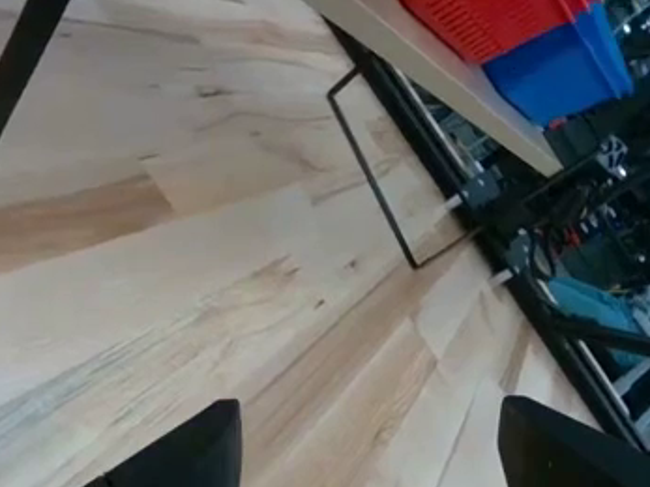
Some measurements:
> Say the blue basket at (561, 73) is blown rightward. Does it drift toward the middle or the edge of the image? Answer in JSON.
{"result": "the edge"}
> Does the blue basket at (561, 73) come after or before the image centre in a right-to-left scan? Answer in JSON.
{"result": "before"}
